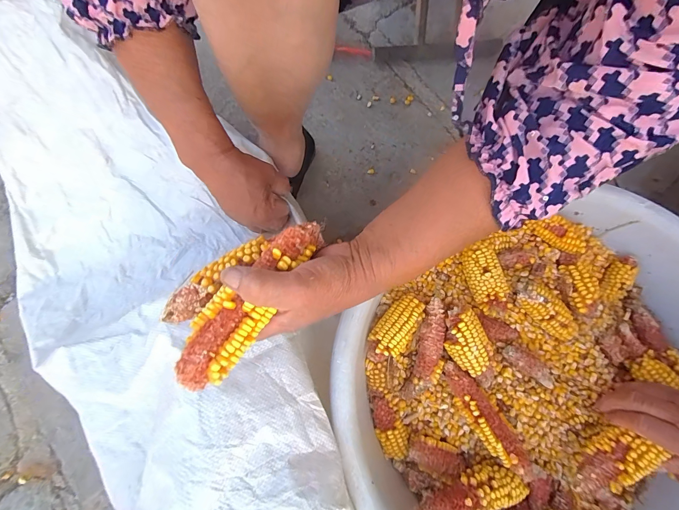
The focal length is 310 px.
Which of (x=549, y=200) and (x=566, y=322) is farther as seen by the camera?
(x=566, y=322)

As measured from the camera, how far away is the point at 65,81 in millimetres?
384

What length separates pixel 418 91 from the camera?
23.44 inches

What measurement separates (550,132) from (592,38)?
56mm

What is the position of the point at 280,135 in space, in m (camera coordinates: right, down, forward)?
(-0.076, -0.154, 0.409)

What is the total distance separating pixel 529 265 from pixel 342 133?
37.8 cm

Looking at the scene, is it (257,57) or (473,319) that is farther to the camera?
(473,319)

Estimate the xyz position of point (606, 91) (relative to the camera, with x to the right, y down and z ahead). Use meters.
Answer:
(0.159, -0.097, 0.188)

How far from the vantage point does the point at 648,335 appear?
0.408 m

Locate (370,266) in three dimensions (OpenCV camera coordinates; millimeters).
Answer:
(23, 9, 239)

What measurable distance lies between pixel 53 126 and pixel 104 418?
367 millimetres

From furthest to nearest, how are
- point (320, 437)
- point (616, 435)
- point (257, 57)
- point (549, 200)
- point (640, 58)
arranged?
point (616, 435)
point (320, 437)
point (257, 57)
point (549, 200)
point (640, 58)

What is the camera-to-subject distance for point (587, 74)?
188 mm

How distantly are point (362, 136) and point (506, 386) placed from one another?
1.488 feet

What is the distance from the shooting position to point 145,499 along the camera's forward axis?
0.251m

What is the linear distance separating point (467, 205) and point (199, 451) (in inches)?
11.10

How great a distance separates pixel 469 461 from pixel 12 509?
615mm

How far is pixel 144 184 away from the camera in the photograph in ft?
1.421

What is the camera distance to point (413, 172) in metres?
0.558

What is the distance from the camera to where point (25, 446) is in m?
0.446

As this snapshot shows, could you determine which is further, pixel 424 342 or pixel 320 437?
pixel 424 342

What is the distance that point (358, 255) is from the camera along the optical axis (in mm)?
246

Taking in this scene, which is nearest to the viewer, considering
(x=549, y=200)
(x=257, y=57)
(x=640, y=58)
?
(x=640, y=58)
